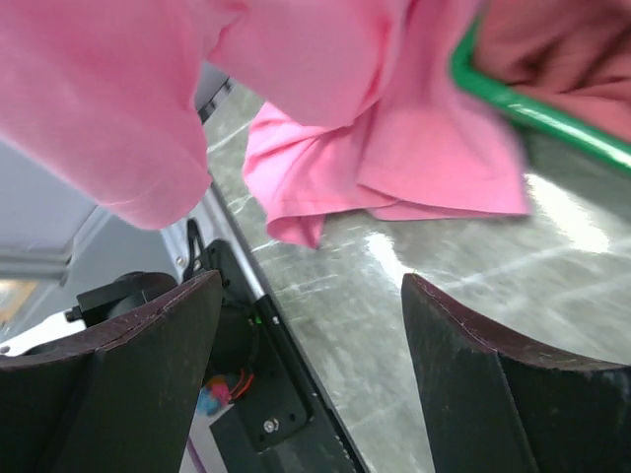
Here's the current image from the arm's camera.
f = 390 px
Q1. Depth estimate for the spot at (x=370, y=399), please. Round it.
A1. 31 centimetres

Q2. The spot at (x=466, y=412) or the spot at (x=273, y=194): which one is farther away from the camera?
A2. the spot at (x=273, y=194)

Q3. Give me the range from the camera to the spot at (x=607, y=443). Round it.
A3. 5 centimetres

